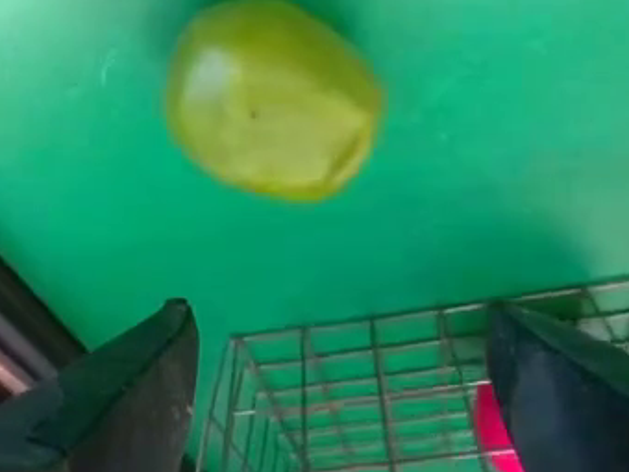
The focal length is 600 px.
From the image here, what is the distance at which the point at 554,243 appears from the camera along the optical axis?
0.732 ft

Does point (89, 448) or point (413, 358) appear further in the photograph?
point (413, 358)

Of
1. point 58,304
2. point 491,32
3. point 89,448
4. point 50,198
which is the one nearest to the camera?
point 89,448

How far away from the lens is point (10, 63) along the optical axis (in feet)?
0.518

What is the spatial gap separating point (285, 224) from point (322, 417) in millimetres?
146

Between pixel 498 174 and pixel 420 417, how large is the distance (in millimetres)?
169

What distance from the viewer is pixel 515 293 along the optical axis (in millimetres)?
244

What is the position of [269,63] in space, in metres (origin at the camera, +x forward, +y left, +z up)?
(0.123, 0.010, 0.036)

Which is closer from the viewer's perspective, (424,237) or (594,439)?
(594,439)

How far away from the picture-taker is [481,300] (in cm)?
24.8

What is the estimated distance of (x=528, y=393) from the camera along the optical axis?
9.2 cm

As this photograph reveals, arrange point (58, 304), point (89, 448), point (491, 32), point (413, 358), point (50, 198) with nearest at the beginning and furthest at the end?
point (89, 448)
point (491, 32)
point (50, 198)
point (58, 304)
point (413, 358)

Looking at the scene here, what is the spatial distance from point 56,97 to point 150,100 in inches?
1.05

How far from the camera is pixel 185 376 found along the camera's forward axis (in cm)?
9.5

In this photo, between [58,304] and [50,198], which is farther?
[58,304]

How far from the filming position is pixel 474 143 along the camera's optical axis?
187mm

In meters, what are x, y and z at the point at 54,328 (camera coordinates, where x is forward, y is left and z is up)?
(0.242, 0.107, -0.038)

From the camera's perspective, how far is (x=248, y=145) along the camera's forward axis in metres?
0.131

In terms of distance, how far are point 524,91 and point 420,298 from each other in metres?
0.099

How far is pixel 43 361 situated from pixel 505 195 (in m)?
0.187

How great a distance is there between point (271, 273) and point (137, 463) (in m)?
0.154

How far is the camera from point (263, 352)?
0.884 ft

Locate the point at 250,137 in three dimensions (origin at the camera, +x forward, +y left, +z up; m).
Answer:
(0.129, 0.014, 0.021)
